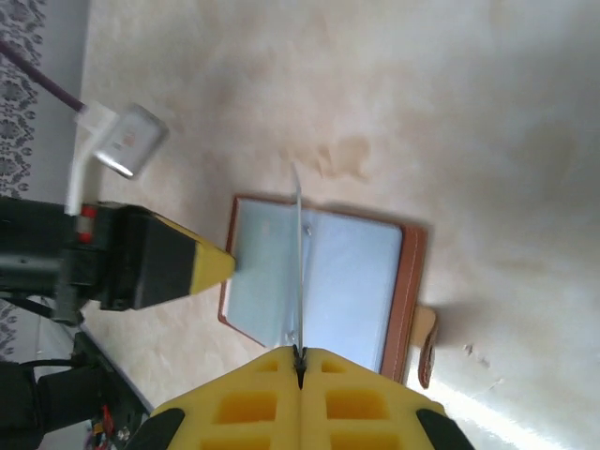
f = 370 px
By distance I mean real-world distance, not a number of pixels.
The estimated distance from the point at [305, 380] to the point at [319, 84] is 20.9 cm.
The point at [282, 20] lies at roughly 26.6 cm from the camera.
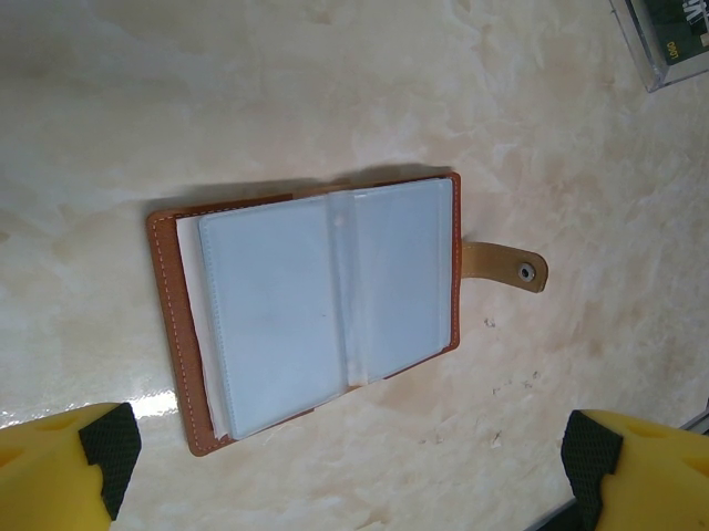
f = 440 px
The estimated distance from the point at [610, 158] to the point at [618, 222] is 5.6 cm.
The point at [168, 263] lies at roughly 16.0 cm from the camera.
